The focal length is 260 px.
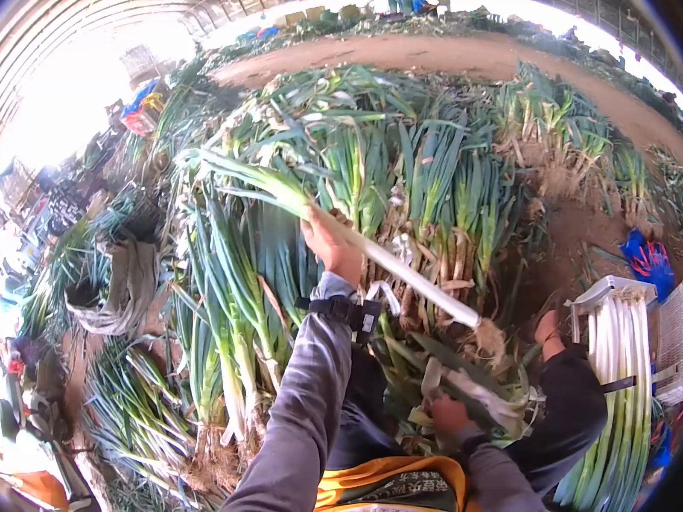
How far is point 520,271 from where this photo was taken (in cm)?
80.2

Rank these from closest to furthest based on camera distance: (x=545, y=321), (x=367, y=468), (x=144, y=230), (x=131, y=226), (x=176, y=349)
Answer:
(x=367, y=468)
(x=545, y=321)
(x=176, y=349)
(x=131, y=226)
(x=144, y=230)

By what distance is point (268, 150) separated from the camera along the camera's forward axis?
1.07m

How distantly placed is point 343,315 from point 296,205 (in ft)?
0.74

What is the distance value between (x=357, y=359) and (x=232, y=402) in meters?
0.54

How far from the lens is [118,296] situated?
89.4 cm

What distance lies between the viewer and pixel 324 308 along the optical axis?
0.38 meters

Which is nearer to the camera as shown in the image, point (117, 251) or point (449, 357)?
point (449, 357)

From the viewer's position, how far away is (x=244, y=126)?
3.665 feet

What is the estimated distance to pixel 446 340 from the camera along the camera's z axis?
74.0 centimetres

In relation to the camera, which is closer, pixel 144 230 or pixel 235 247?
pixel 235 247

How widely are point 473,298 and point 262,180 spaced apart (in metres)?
0.70

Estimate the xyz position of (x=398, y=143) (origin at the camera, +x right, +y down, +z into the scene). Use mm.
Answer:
(272, -529, 1143)

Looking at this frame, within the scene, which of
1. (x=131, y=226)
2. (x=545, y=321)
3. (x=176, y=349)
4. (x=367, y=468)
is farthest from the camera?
(x=131, y=226)

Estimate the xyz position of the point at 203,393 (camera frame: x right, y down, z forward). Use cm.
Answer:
(-44.3, 45.2, 68.4)

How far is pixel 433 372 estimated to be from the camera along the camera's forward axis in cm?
64.0

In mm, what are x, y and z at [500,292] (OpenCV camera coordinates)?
(548, 125, 781)

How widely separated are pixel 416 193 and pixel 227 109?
1672 mm

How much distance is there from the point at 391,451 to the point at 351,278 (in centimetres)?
34.4

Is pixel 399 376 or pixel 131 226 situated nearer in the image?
pixel 399 376

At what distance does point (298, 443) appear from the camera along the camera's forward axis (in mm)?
251

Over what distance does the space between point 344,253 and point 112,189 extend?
10.342 ft

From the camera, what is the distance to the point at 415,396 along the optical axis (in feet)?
2.10
